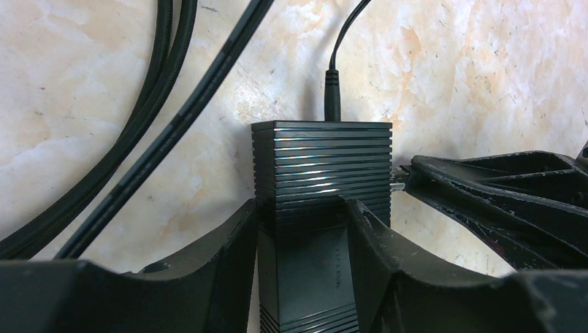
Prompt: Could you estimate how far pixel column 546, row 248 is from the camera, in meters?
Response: The depth is 0.142 meters.

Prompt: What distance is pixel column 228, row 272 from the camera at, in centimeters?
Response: I'd say 8.6 centimeters.

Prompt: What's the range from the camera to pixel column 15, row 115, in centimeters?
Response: About 11.7 centimeters from the camera.

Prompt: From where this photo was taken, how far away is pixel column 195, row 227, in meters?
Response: 0.146 meters.

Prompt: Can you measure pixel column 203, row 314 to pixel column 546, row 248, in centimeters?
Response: Estimated: 15.7 centimeters.

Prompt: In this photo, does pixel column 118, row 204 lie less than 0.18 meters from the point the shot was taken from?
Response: yes

